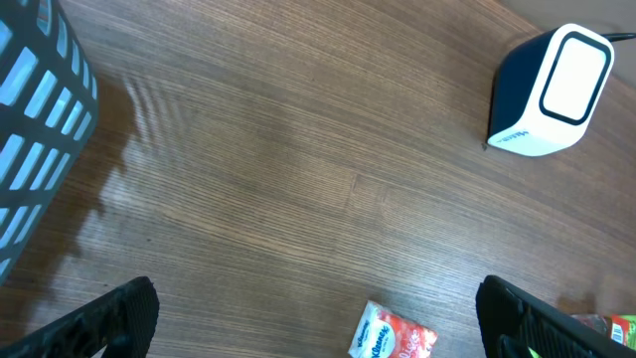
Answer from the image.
Does the snack bag @ (390, 337) sit on the left-hand side of the gripper in this picture? Yes or no?
No
how far till the fingertips are even with the snack bag @ (390, 337)
Answer in centimeters. Roughly is fine. Say it as you would aloud.
Fourteen centimetres
